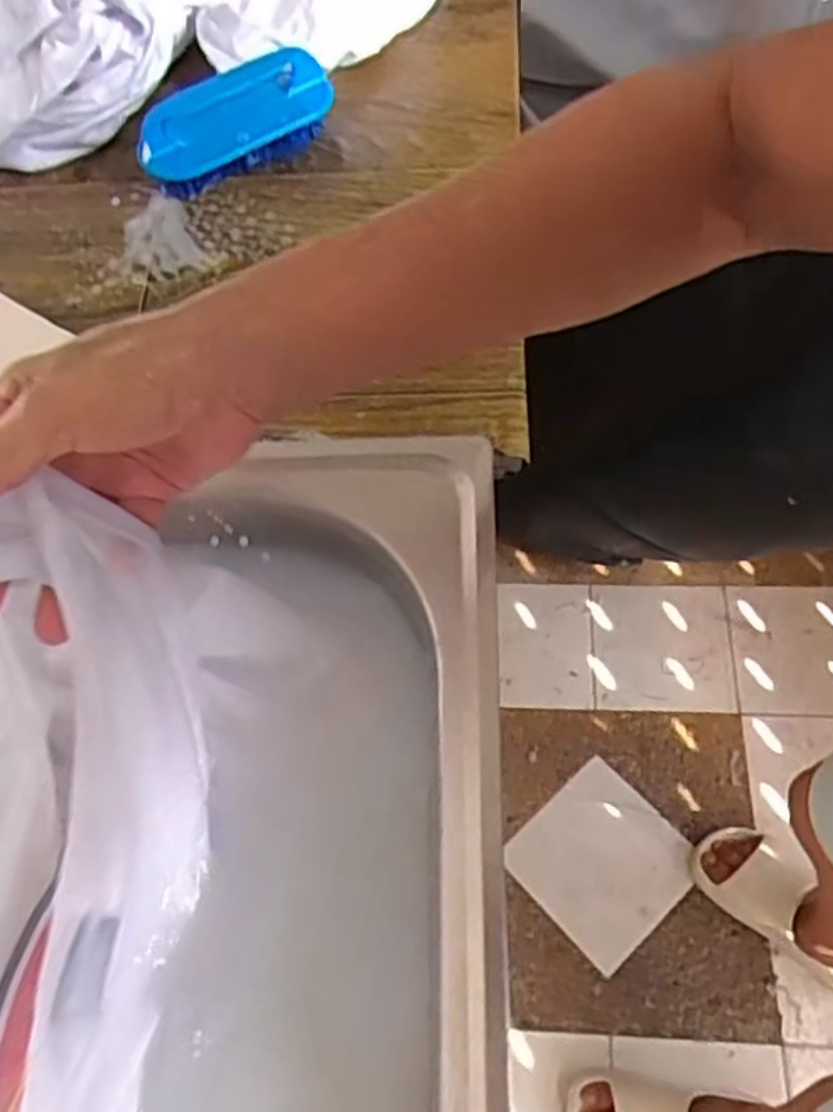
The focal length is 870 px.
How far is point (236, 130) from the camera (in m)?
0.530
